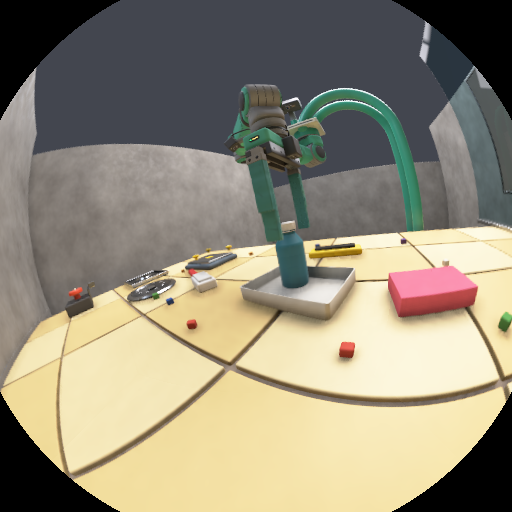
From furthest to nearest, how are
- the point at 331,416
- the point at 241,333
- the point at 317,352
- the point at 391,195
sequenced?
the point at 391,195, the point at 241,333, the point at 317,352, the point at 331,416

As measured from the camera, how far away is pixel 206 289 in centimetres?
44.0

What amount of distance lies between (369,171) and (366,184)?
17.3 cm

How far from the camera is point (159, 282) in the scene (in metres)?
0.592

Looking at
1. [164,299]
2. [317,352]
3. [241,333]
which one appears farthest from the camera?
[164,299]

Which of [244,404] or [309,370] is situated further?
[309,370]

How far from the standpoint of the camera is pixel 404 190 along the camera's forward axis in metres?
0.646

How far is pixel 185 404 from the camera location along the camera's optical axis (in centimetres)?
12.2

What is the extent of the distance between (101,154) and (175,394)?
1.555 m

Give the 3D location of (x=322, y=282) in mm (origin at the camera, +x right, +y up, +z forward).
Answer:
(135, -54, 334)

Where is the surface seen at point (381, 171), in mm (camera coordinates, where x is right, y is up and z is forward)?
(1502, 1011, 1540)

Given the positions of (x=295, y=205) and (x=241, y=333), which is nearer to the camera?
(x=241, y=333)

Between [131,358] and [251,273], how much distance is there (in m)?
0.392

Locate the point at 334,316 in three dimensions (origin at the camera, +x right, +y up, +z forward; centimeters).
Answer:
(11.2, -8.6, 22.1)

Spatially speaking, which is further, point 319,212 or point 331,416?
point 319,212

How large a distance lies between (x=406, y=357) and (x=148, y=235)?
4.850ft

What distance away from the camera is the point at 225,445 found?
7.5 cm

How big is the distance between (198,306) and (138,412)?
265mm

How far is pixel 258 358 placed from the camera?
0.179m

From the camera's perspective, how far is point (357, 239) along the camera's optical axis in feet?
2.113

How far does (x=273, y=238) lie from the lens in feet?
0.812

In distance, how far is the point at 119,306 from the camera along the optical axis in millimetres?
434

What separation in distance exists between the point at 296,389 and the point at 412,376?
0.114 m
